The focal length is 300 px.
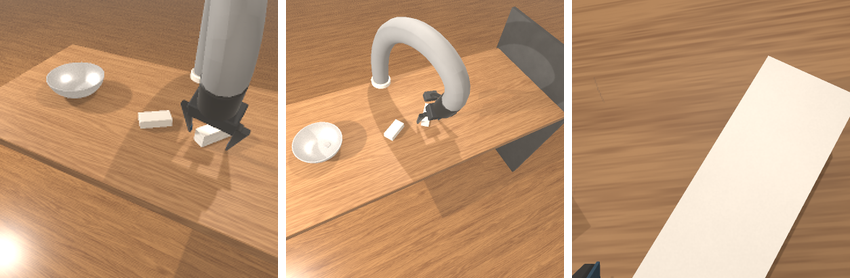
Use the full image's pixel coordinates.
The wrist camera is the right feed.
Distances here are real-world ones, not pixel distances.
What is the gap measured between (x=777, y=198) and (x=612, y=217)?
75 millimetres

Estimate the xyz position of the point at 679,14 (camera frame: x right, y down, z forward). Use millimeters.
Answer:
(-17, -65, 154)

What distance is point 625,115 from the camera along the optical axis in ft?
0.462

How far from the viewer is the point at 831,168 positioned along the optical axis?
126 mm

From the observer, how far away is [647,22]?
154 mm

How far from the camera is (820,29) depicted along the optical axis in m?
0.145

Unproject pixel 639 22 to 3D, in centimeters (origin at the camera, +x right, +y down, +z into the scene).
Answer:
(-3.8, -6.1, 15.5)

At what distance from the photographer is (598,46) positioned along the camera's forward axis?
0.153 meters

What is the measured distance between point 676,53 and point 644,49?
0.057 ft

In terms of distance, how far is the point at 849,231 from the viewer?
0.392 feet

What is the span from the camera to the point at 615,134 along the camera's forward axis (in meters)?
0.139

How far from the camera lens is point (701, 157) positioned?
0.433ft
